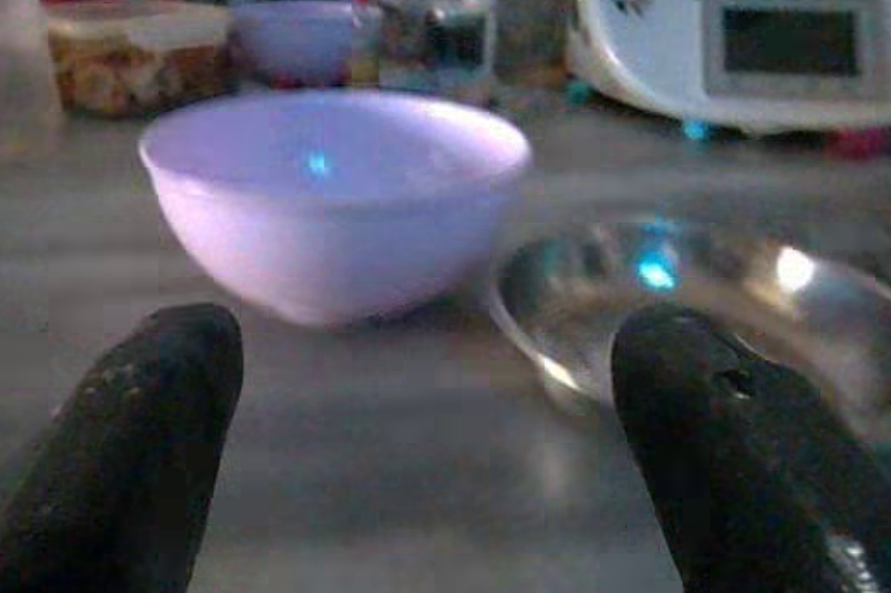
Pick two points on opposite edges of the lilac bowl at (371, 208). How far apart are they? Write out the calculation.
Physical span ≈ 12.4 cm
Opposite edges: (162, 208), (505, 208)
Apparent span = 505 − 162 = 343 px
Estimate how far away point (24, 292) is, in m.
0.319
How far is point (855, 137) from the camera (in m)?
0.495
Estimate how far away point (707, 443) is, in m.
0.073
